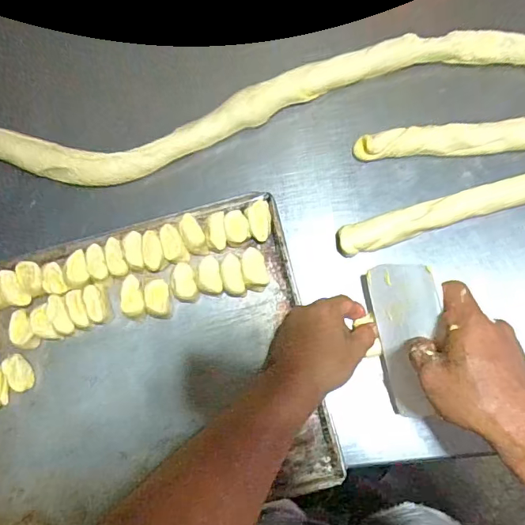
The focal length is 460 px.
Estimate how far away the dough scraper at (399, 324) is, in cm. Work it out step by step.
Endpoints: (397, 264), (424, 418)
Real size ≈ 14.8 cm
Apparent size = √((424 − 397)² + (418 − 264)²) = 156 px
Depth = focal length × real size / apparent size = 460 × 14.8 / 156 = 43.6 cm
